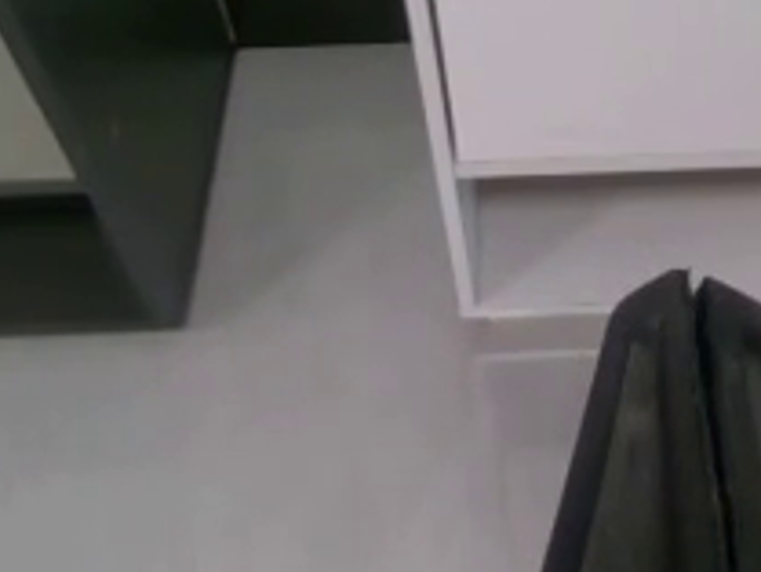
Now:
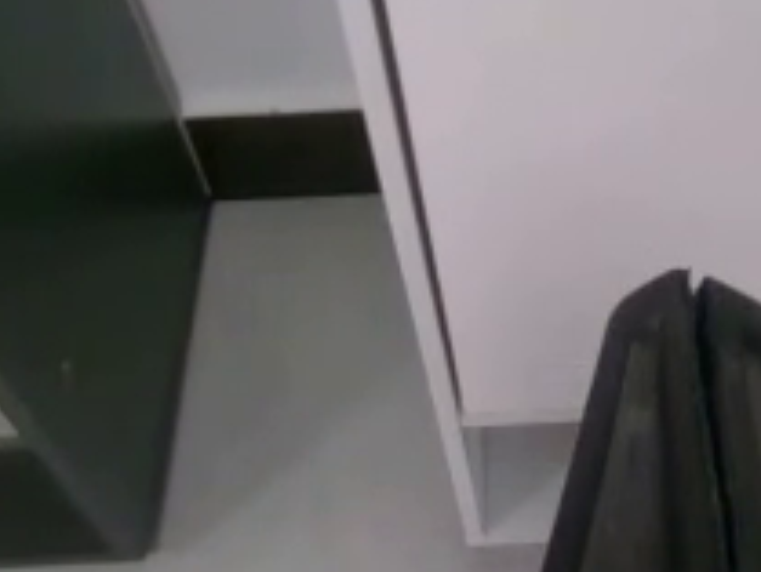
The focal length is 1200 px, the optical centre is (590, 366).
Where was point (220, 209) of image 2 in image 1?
[242, 56]
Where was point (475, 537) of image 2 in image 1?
[468, 307]
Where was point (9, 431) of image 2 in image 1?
[69, 175]
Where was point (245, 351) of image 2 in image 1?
[267, 170]
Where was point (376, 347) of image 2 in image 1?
[384, 168]
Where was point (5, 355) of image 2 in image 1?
[70, 101]
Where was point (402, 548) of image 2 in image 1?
[405, 327]
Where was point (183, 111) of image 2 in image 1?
out of view
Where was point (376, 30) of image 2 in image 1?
out of view
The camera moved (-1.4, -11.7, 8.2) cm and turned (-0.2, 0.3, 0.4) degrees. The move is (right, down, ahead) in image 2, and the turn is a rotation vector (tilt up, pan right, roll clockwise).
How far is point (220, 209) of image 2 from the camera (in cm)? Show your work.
In image 1: (242, 56)
Lens distortion: small
Corrected for the turn = (242, 56) rotated by (0.2, -0.3, -0.4) degrees = (233, 54)
Shift in y = 54 − 209 = -155 px
Pixels from centre = 54 − 366 = -312 px
Depth = (focal length × move down − pixels from centre × move ahead) / shift = (1200 × (-11.7) − (-312) × 8.2) / (-155) = (-14040 − (-2558.4)) / (-155) = -11481.6 / (-155) = 74.1 cm
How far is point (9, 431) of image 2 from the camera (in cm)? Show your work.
In image 1: (69, 175)
Lens distortion: small
Corrected for the turn = (69, 175) rotated by (0.2, -0.3, -0.4) degrees = (60, 174)
Shift in y = 174 − 431 = -257 px
Pixels from centre = 174 − 366 = -192 px
Depth = (focal length × move down − pixels from centre × move ahead) / shift = (1200 × (-11.7) − (-192) × 8.2) / (-257) = (-14040 − (-1574.4)) / (-257) = -12465.6 / (-257) = 48.5 cm
